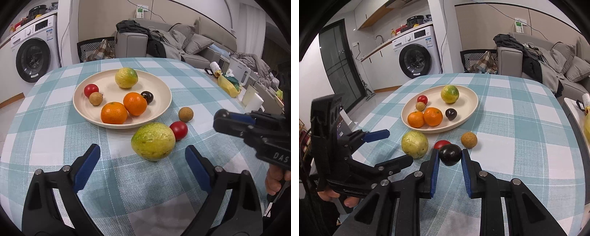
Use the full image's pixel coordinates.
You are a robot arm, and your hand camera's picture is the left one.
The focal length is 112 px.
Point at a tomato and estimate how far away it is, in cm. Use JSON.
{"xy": [178, 130], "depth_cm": 15.4}
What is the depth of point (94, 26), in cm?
109.6
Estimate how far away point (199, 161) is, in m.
0.081
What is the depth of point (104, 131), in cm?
16.9
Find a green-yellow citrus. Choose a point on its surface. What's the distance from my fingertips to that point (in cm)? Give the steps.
Where the fingertips would meet: pixel (142, 143), depth: about 13.1 cm
Green-yellow citrus: pixel (153, 141), depth: about 11.4 cm
Ahead = object depth - fingertip depth = 11.4 - 13.1 = -1.7 cm
Right of the fingertips: about 1.2 cm
Down from the fingertips: about -0.6 cm
Straight-line distance = sqrt(ahead^2 + right^2 + down^2) = sqrt((-1.7)^2 + 1.2^2 + (-0.6)^2) = 2.2 cm
